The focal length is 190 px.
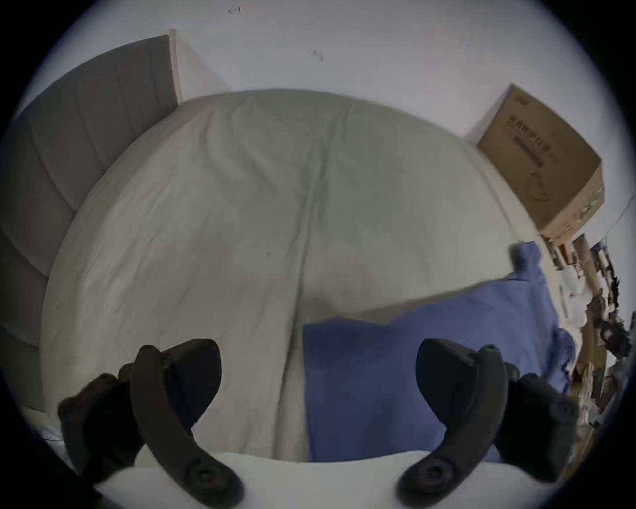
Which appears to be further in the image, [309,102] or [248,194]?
[309,102]

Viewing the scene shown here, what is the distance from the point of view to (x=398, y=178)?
295 mm

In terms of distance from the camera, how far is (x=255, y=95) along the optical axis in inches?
18.78

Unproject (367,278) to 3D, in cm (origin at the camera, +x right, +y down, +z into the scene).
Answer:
(5.1, 2.4, 19.1)

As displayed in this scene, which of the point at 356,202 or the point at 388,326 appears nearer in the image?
the point at 388,326

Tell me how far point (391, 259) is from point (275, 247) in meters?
0.13

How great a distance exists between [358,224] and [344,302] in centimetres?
10.0

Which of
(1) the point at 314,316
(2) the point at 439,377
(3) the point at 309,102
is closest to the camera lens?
(2) the point at 439,377

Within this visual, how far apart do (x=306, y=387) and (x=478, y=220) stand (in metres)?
0.41

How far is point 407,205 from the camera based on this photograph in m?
0.26

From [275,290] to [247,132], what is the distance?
0.34 metres

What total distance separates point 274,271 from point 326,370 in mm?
104

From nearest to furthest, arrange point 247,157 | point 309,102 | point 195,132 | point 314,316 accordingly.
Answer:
point 314,316
point 247,157
point 195,132
point 309,102

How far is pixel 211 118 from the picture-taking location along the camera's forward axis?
35.9cm

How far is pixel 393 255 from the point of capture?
0.21 metres

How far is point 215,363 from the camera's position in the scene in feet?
0.25

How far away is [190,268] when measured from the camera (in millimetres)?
169

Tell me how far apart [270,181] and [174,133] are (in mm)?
369

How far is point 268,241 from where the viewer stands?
198mm

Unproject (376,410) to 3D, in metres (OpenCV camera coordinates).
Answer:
(0.051, 0.137, 0.124)

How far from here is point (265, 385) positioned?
128 millimetres

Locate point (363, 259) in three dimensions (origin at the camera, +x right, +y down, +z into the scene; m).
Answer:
(0.049, 0.005, 0.201)

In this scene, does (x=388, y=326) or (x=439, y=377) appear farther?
(x=388, y=326)
